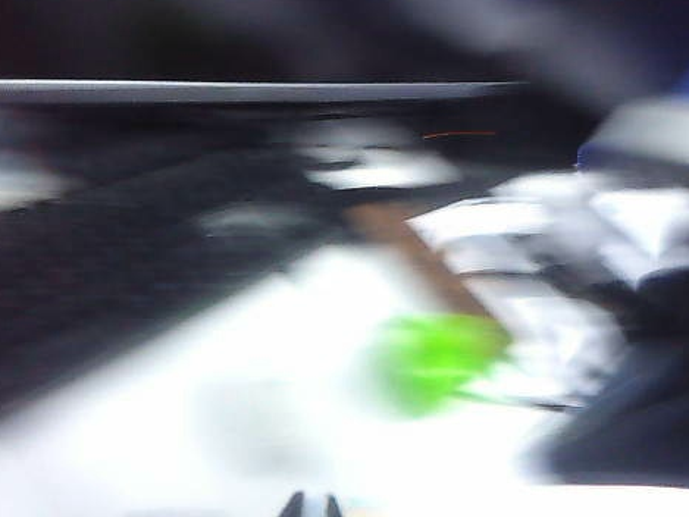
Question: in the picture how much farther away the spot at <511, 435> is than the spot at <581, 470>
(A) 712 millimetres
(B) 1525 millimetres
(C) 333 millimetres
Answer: C

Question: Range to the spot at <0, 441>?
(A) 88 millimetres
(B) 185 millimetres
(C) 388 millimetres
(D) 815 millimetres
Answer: C

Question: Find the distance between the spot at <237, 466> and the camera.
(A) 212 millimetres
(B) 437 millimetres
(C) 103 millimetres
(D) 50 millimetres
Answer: B

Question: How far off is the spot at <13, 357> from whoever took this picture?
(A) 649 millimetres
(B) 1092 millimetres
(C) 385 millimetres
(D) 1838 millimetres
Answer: C

